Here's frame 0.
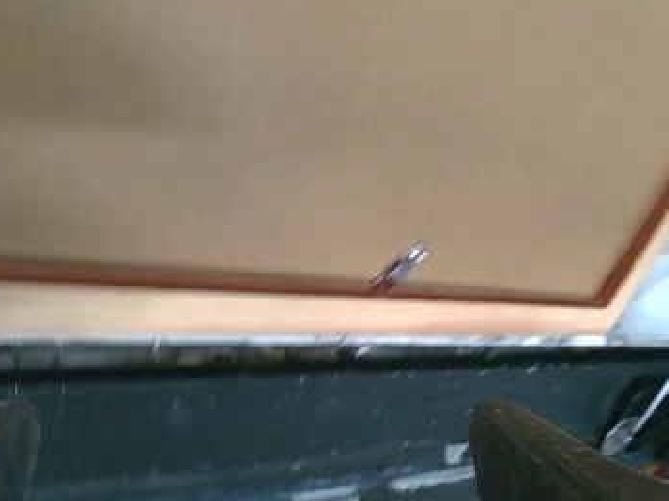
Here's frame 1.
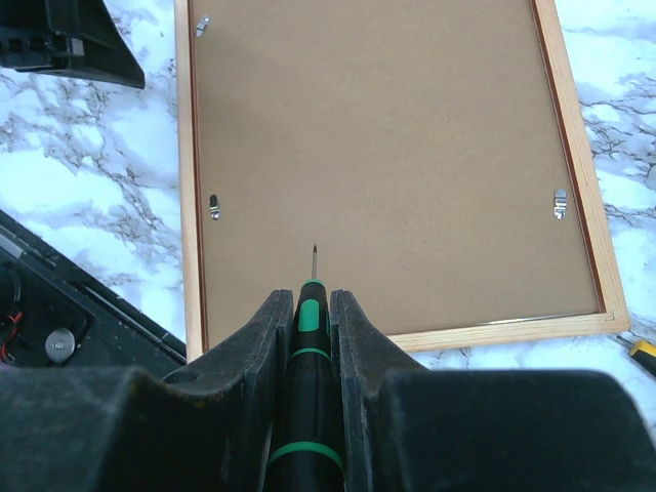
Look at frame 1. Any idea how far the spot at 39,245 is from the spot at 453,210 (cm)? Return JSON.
{"value_cm": 40}
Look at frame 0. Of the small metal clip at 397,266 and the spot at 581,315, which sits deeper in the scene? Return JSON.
{"value": "spot at 581,315"}
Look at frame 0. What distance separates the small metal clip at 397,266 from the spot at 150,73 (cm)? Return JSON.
{"value_cm": 11}
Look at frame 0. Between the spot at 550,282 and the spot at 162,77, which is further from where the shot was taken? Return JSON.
{"value": "spot at 550,282"}
